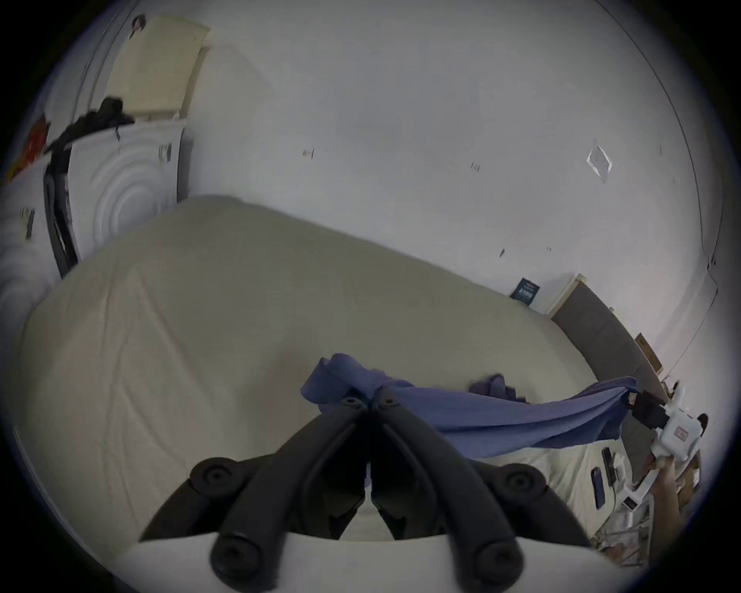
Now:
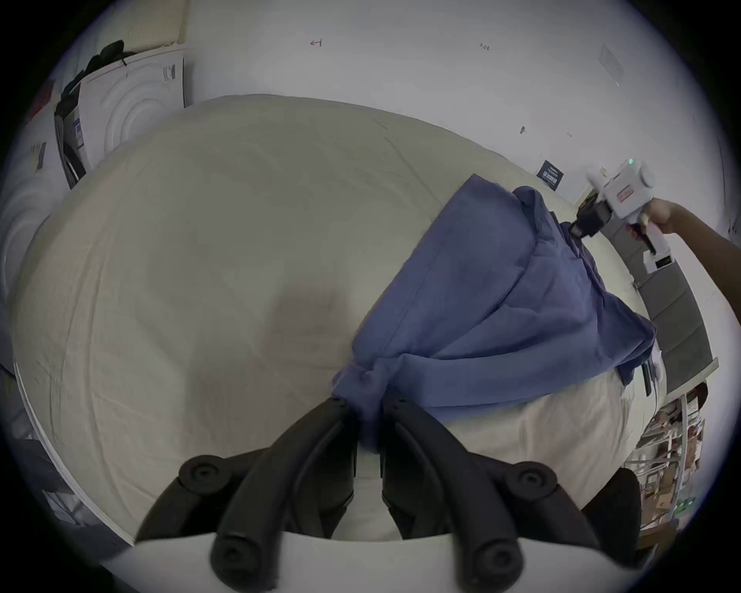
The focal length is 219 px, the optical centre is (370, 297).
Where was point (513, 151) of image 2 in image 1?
[490, 273]
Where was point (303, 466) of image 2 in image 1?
on the gripper
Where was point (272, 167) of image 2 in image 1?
[234, 411]
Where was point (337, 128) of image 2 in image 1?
[301, 317]
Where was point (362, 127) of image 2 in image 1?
[328, 305]
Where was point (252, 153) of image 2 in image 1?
[216, 376]
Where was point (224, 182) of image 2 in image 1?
[196, 425]
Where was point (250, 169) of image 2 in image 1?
[215, 410]
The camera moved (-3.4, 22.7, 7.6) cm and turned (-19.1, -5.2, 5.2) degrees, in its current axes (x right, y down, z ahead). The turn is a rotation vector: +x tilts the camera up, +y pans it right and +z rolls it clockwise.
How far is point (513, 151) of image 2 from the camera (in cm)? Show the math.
In image 1: (490, 273)
Lens distortion: too large to triangulate
Depth ≈ 77.2 cm
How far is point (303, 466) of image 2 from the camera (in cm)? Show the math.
In image 1: it moves with the camera, so can't triangulate
Depth ≈ 5.3 cm
